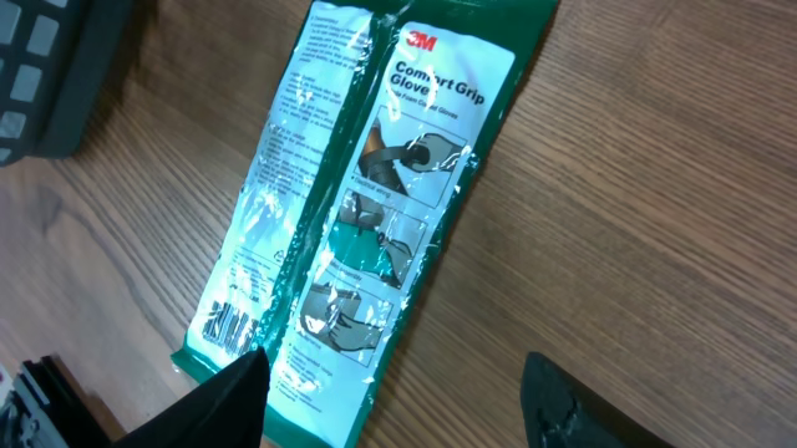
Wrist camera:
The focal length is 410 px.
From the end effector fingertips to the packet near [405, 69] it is 16.5 centimeters.
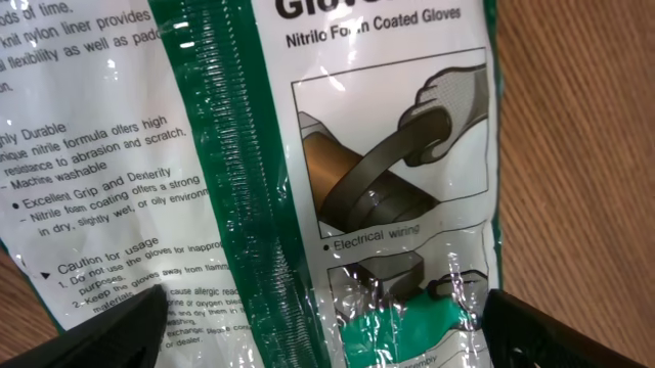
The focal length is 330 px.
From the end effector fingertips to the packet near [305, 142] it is 4.7 centimeters.
